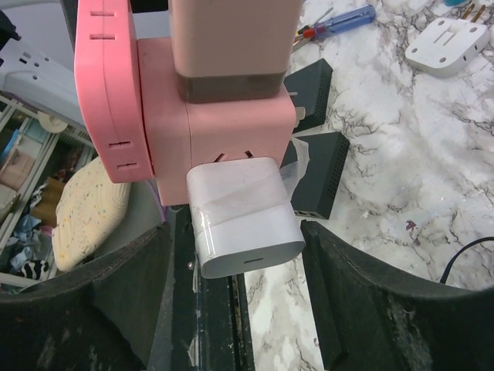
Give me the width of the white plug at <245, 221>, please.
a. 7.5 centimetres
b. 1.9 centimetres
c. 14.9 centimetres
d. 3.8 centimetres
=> d.
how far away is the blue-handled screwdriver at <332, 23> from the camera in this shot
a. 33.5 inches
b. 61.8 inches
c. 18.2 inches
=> c.
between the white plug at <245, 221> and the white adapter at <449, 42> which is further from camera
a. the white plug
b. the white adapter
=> b.
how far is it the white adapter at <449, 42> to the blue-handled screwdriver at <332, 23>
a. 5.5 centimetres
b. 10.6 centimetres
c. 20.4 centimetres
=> c.
